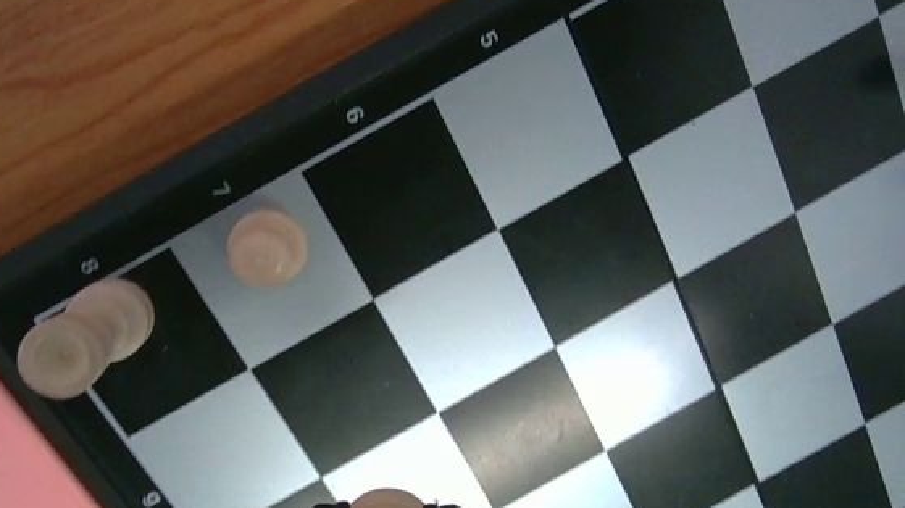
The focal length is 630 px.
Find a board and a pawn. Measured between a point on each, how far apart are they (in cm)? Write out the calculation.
Board: pixel (591, 313), depth: about 14.7 cm
Pawn: pixel (107, 320), depth: about 11.9 cm
Gap in the image plane: about 10.1 cm
Depth gap = 14.7 - 11.9 = 2.8 cm
Total distance = sqrt(gap in the image plane^2 + depth gap^2) = sqrt(10.1^2 + 2.8^2) = 10.5 cm
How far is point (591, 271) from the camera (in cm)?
14.5
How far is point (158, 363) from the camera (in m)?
0.138
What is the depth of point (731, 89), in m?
0.138
